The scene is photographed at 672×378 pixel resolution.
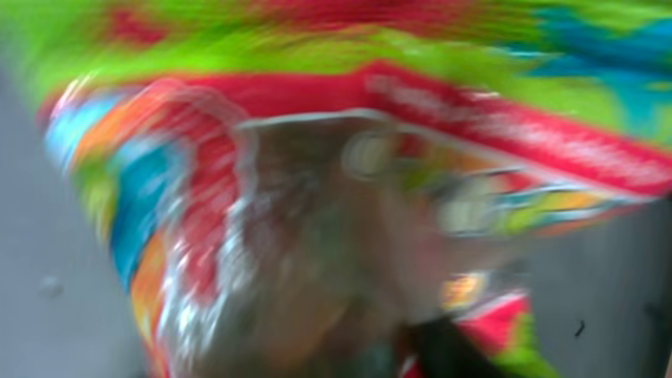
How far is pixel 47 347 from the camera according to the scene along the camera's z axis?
0.098m

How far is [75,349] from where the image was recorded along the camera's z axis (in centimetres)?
9.4

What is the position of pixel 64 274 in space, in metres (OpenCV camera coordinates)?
(-0.073, 0.023, 0.090)

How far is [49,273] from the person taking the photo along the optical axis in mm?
89

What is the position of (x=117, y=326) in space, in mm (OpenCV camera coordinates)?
(-62, 38, 95)

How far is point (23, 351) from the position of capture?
0.098m

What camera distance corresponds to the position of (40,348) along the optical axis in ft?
0.321

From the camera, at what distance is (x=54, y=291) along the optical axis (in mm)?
90

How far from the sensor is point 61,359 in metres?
0.099

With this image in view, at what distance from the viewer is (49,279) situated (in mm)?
89

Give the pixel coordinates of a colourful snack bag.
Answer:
(347, 210)
